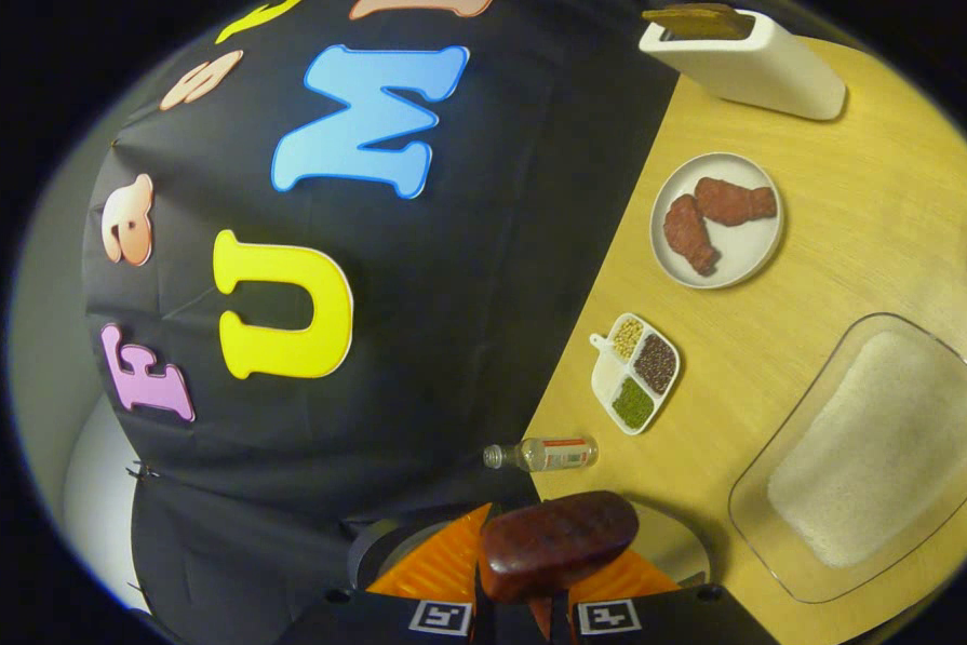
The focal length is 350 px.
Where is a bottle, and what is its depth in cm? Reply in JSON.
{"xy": [542, 454], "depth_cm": 58.2}
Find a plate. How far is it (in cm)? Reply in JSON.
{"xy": [715, 219], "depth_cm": 35.6}
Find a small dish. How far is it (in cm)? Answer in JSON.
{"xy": [635, 372], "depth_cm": 51.2}
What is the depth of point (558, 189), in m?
0.580
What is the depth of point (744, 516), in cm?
30.4
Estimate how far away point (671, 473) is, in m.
0.436
